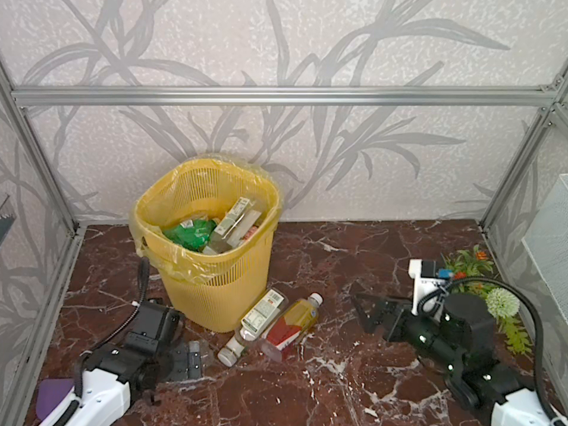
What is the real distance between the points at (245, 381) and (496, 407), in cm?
51.1
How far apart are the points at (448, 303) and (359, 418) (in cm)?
37.7
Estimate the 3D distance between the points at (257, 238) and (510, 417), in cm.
48.4
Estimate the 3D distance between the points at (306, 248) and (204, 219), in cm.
32.9
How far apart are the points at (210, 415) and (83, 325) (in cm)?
37.9
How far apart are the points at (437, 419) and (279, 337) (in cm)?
35.8
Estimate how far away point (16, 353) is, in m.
1.020
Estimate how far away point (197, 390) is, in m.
0.925
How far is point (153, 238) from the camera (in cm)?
79.8
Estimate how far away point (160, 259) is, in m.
0.851
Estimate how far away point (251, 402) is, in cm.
90.8
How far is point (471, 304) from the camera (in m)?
0.611
